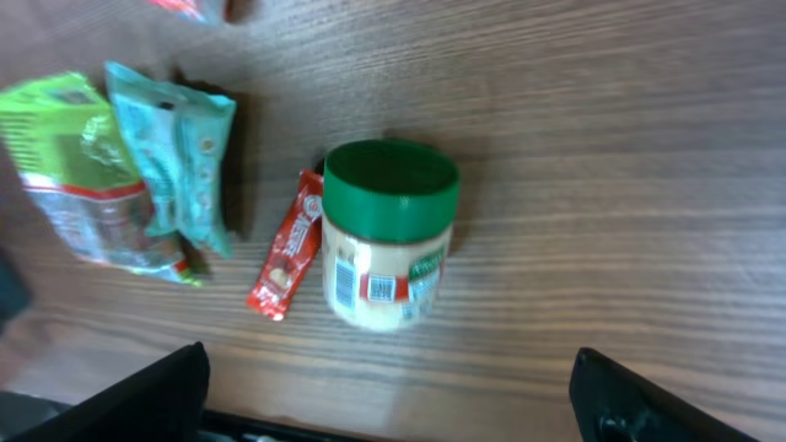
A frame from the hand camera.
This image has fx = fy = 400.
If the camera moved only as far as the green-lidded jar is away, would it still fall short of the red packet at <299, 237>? Yes.
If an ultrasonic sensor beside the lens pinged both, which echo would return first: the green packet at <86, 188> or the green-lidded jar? The green-lidded jar.
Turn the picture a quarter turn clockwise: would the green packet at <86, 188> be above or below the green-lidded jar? Above.
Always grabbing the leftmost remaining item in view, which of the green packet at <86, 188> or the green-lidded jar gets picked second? The green-lidded jar.
